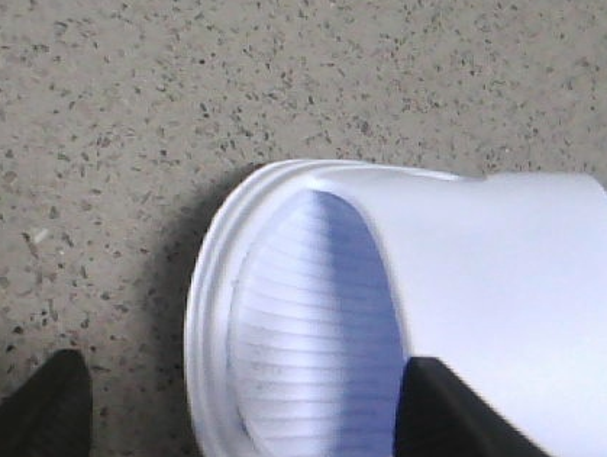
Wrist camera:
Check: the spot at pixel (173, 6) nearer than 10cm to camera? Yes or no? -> no
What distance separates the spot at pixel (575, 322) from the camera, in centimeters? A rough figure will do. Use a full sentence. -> Judging by eye, the spot at pixel (575, 322) is 19cm from the camera.
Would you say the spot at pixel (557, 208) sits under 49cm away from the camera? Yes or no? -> yes
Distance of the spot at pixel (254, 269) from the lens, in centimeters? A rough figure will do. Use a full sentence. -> The z-distance from the camera to the spot at pixel (254, 269) is 17cm.
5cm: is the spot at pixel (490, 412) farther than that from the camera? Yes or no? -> yes
